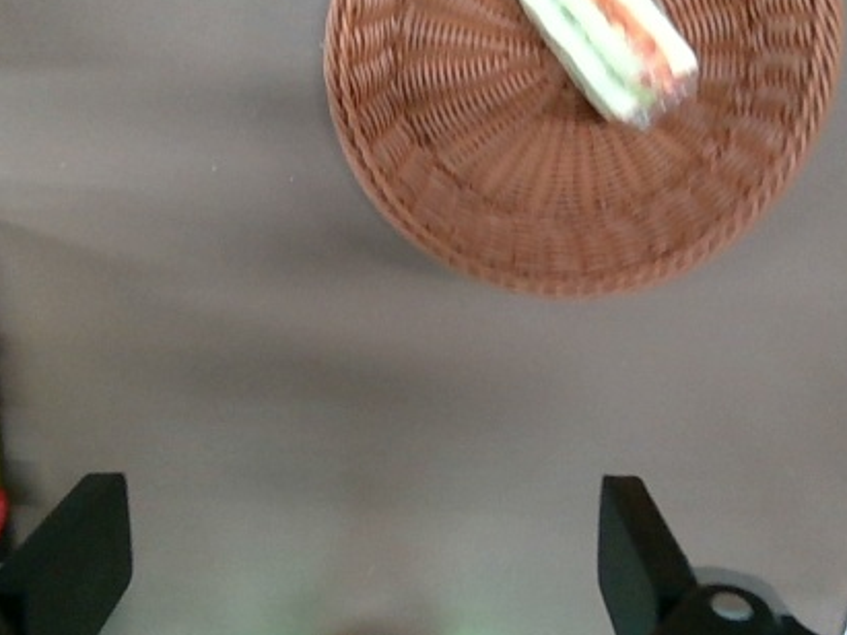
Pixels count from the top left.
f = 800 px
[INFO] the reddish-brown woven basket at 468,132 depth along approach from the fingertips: 367 millimeters
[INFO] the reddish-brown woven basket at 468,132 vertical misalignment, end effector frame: 56 millimeters up
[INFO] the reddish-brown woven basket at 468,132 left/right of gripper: right
